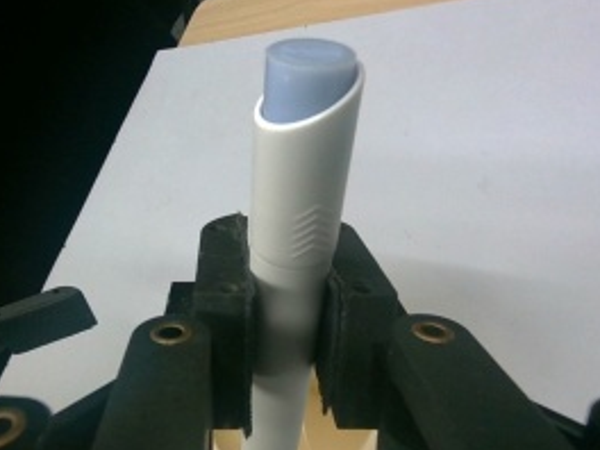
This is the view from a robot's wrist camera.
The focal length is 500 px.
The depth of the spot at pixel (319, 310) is 9 centimetres.
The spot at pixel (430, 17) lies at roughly 37 centimetres from the camera.
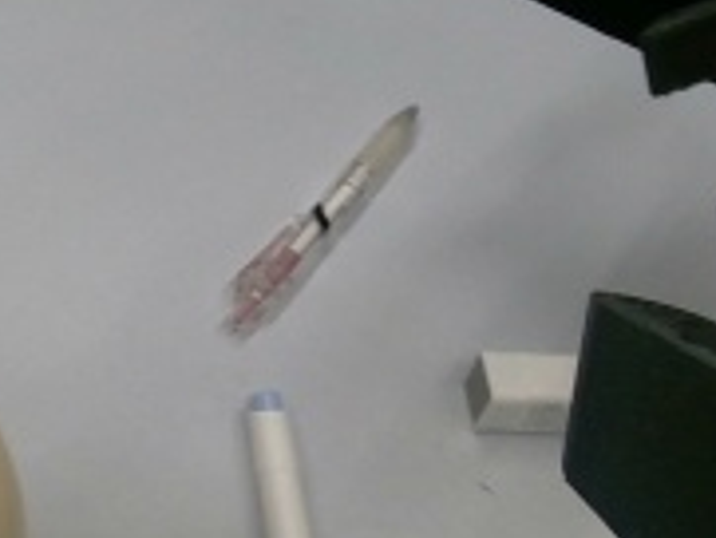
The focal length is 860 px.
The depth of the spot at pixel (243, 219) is 32 centimetres.
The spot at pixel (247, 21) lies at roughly 41 centimetres from the camera.
